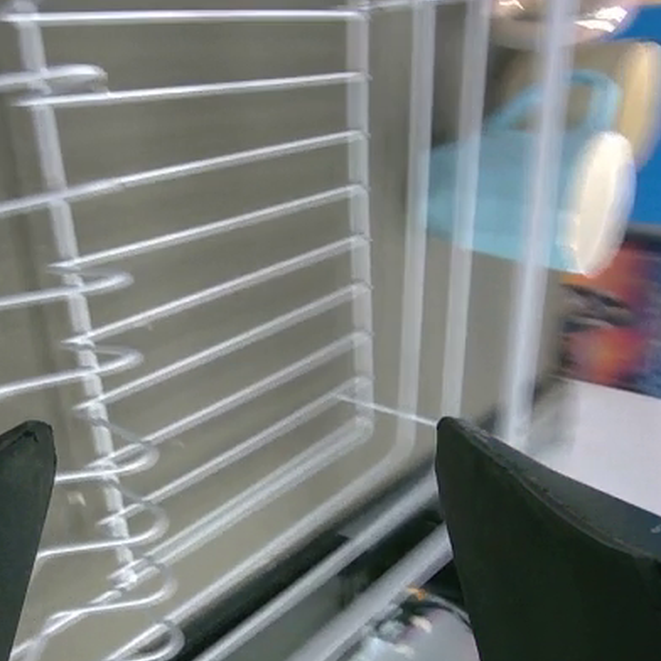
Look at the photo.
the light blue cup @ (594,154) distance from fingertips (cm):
32.1
